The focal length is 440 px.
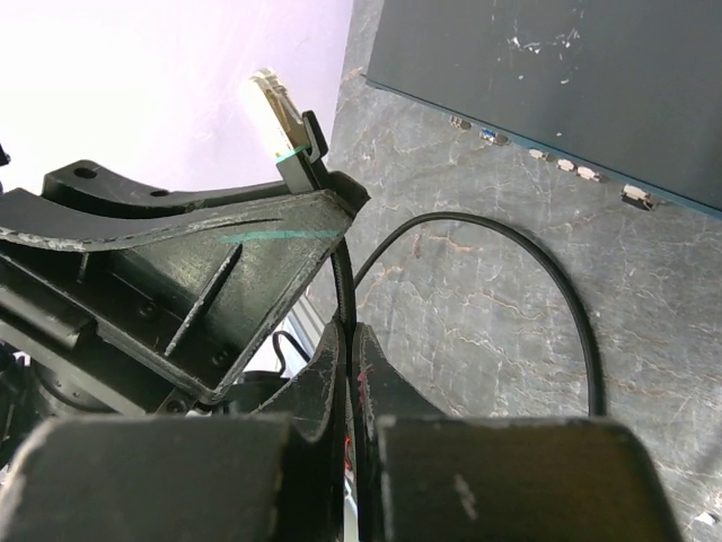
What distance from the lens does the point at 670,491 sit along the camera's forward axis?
0.193 meters

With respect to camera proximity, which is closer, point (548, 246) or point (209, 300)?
point (209, 300)

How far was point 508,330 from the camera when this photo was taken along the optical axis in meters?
0.288

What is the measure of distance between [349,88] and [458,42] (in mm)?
306

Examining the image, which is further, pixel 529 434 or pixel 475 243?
pixel 475 243

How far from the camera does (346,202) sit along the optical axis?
0.130m

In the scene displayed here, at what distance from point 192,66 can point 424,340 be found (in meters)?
0.490

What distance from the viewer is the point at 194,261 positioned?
0.141 meters

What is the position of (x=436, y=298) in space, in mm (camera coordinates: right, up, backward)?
(64, -22, -365)

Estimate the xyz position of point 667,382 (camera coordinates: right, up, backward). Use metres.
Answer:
(0.139, -0.049, -0.196)

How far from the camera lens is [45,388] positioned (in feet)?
0.599

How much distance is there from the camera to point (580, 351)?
0.780 feet

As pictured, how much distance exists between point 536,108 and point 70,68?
58.4 cm

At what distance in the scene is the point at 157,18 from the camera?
56.0 centimetres

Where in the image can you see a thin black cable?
(548, 264)

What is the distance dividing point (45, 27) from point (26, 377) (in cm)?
52.3

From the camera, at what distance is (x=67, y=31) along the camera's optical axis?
0.533m

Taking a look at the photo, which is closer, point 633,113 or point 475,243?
point 633,113
